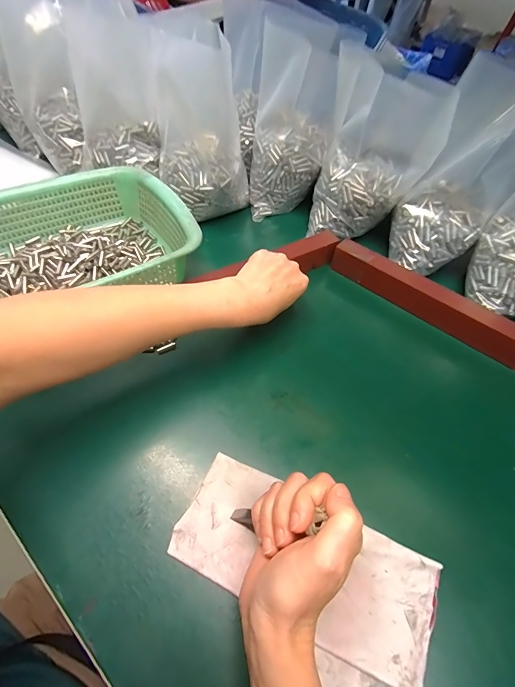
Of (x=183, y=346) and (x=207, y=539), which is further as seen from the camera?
(x=183, y=346)

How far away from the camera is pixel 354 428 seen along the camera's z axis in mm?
701

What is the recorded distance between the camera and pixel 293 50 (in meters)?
0.395

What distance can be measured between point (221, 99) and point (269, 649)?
0.583 m

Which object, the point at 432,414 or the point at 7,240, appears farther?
the point at 432,414

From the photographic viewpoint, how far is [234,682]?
22.1 centimetres

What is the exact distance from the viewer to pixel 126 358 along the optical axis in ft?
0.903

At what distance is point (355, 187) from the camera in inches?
17.31

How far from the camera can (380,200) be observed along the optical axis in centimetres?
43.4

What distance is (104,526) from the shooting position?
272 mm

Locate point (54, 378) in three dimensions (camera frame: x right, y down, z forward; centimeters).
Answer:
(-14.7, 2.5, 24.2)

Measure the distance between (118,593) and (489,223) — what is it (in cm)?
51.7

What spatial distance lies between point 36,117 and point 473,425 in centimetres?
84.5

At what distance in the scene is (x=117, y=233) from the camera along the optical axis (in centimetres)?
47.9

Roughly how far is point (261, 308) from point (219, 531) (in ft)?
0.655

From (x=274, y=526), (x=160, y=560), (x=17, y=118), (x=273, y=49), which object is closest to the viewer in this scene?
(x=274, y=526)

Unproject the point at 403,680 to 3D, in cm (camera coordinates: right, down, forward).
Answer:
(9.6, 22.2, 22.0)

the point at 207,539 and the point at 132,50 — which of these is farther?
the point at 132,50

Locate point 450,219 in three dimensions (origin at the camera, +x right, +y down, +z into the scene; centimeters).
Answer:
(23.5, -15.1, 40.8)

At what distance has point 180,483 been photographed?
292mm

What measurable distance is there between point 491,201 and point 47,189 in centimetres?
54.3

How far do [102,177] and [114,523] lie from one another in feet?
1.395

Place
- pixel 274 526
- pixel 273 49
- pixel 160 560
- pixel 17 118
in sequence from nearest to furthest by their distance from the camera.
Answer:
pixel 274 526, pixel 160 560, pixel 273 49, pixel 17 118
